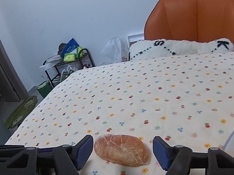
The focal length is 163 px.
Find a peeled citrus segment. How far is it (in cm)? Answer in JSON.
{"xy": [121, 150], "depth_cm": 18.9}
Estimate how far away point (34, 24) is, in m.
1.778
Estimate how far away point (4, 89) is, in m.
2.468
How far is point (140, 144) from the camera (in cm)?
18.5
